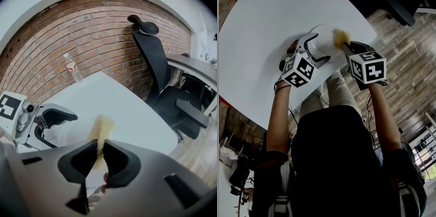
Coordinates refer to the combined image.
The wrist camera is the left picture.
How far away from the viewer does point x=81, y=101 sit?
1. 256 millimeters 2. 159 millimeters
1
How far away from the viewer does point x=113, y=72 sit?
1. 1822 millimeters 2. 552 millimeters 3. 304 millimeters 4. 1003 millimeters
2
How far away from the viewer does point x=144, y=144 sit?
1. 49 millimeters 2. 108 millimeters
2
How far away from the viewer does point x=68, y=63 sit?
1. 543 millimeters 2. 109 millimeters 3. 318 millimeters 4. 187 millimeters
3
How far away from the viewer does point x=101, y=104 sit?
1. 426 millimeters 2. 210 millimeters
2
